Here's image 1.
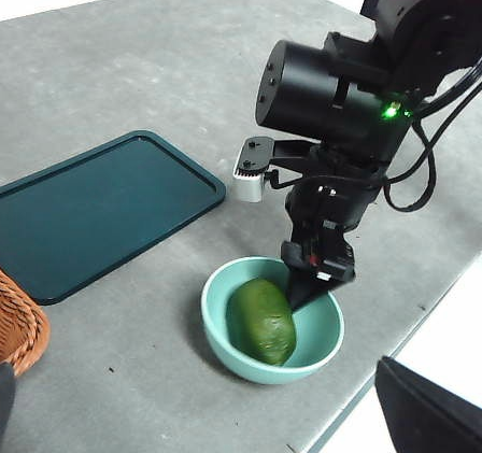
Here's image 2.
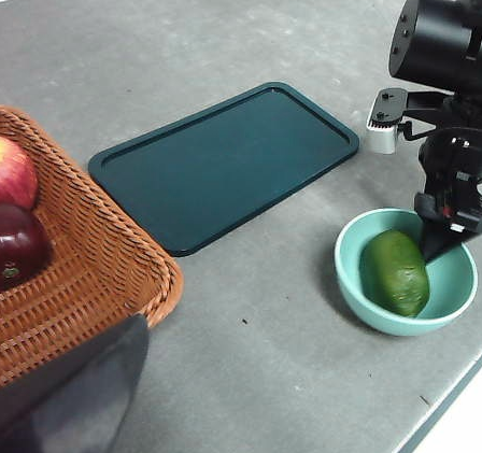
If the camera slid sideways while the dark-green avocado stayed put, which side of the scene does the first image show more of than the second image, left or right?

Right.

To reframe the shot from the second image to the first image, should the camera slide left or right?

Right.

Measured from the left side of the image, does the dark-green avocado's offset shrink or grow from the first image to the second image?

Grow.

